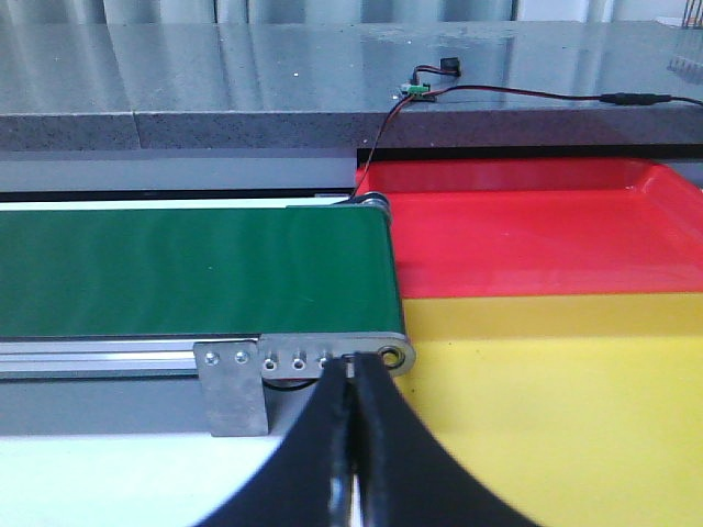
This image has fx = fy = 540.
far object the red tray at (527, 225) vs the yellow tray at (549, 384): the red tray
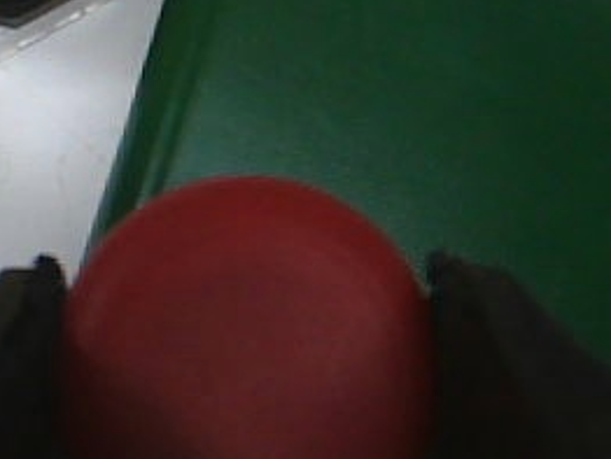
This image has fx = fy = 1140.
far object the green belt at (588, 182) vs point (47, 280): the green belt at (588, 182)
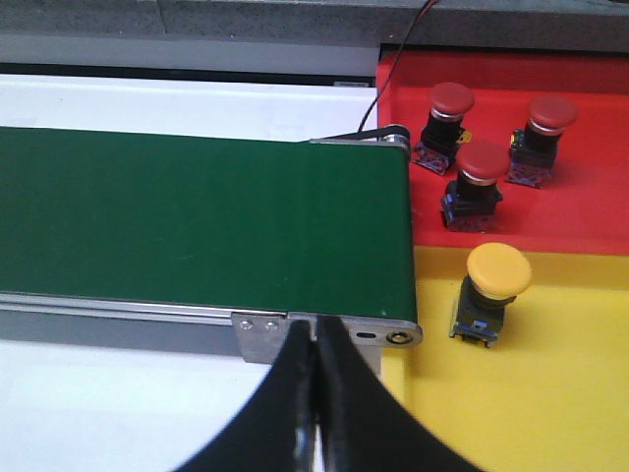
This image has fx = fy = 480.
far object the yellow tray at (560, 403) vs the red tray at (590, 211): the red tray
